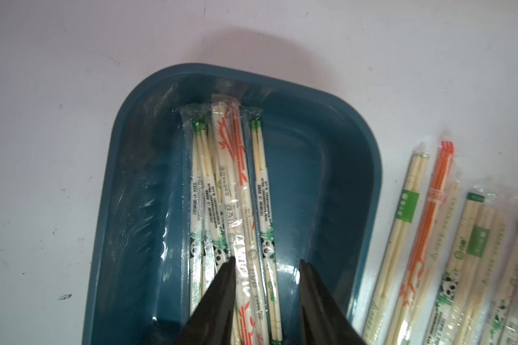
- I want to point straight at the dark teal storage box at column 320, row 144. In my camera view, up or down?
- up
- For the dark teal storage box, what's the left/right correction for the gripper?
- right: 0.050 m
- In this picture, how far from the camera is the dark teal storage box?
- 0.183 m
